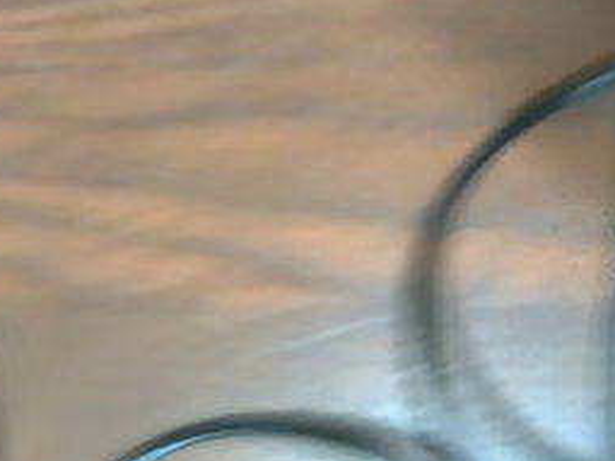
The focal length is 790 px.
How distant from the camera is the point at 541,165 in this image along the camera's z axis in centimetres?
18.6

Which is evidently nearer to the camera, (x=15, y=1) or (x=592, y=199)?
(x=592, y=199)

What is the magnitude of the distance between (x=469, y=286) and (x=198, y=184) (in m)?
0.085

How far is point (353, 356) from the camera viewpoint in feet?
0.689

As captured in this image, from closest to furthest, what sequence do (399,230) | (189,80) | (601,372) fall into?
1. (601,372)
2. (399,230)
3. (189,80)

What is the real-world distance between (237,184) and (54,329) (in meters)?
0.082

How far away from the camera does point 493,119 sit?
0.629 feet

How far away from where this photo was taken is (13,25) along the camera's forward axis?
26.3cm

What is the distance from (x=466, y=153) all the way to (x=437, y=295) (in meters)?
0.037

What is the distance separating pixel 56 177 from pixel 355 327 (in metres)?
0.111

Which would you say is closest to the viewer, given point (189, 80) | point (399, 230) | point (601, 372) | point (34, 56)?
point (601, 372)

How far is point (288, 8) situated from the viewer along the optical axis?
0.218m

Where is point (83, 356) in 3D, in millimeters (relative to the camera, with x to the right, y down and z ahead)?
(-70, 40, 253)

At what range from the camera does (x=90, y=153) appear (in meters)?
0.249

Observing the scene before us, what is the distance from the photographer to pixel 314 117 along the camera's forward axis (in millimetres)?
214

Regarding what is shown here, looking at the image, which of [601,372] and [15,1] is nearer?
[601,372]

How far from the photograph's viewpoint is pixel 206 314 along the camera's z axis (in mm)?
231

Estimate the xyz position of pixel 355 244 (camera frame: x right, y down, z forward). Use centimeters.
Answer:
(1.3, 0.4, 20.9)

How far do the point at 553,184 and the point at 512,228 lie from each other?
0.014 metres

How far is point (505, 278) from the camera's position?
191 mm

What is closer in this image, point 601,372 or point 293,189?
point 601,372

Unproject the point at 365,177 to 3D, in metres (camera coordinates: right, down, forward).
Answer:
(0.016, -0.014, 0.208)
